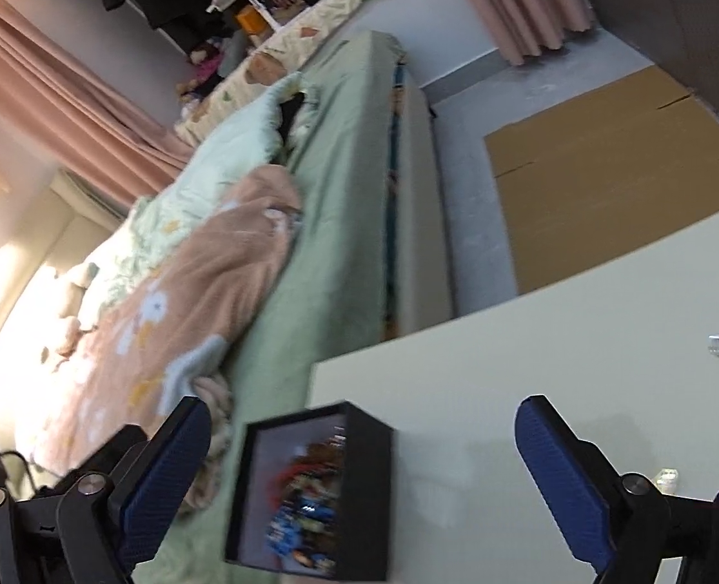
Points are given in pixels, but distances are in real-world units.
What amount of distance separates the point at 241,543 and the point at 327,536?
72 mm

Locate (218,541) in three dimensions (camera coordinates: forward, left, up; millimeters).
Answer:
(315, 137, -244)

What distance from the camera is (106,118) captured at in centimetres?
155.6

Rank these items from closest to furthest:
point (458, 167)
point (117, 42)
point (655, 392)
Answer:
point (655, 392)
point (458, 167)
point (117, 42)

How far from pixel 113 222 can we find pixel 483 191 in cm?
217.3

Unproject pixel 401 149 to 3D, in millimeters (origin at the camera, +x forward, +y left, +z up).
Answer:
(919, -102, 347)

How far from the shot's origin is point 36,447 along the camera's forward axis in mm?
1020

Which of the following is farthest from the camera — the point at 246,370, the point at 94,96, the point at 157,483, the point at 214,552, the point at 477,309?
the point at 94,96

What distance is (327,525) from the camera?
0.220 meters

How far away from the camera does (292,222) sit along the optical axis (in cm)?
58.1

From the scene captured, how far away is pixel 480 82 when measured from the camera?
4.710 feet

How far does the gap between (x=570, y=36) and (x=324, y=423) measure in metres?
1.746

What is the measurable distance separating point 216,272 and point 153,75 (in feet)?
6.705

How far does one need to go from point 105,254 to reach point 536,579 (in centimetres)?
167.3

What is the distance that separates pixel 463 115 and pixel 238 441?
1384mm

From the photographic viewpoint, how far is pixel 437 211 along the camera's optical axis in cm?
92.3

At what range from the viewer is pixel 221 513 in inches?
13.35

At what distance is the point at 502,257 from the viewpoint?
2.917 ft

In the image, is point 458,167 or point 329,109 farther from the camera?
point 458,167

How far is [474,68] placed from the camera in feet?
4.610

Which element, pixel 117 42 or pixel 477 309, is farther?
pixel 117 42

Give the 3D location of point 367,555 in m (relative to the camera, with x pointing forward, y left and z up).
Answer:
(0.201, -0.005, -0.158)
